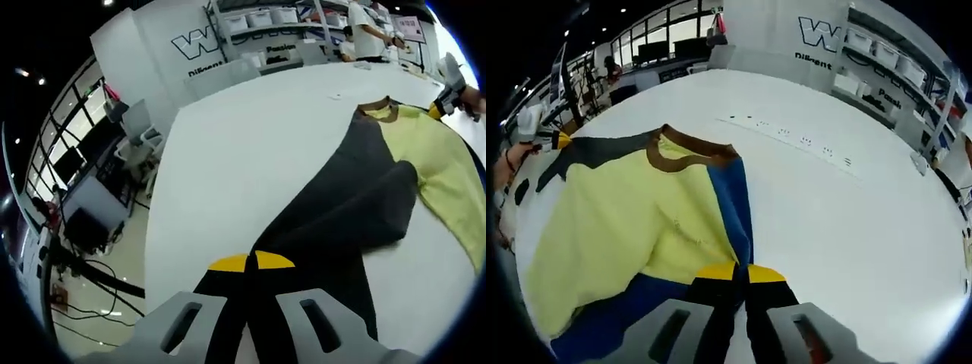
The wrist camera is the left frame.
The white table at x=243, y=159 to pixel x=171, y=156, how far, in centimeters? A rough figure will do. 20 centimeters
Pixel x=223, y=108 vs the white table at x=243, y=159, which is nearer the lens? The white table at x=243, y=159
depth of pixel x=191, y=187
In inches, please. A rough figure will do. 9 inches
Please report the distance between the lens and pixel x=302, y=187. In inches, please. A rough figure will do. 7 inches
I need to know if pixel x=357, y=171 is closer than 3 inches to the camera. No
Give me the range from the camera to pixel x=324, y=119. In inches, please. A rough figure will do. 10 inches
